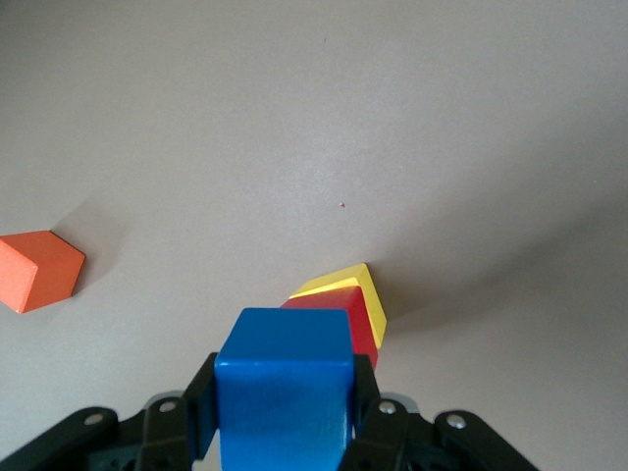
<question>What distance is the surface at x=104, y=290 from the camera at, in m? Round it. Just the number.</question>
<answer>0.35</answer>
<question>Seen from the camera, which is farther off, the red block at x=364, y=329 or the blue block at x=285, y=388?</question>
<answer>red block</answer>
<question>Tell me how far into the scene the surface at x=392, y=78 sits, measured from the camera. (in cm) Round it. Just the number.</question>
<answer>26</answer>
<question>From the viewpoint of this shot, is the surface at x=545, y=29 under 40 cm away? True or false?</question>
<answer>true</answer>
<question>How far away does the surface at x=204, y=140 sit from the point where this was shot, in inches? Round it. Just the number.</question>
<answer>12</answer>
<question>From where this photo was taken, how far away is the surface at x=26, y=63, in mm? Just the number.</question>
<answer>343</answer>
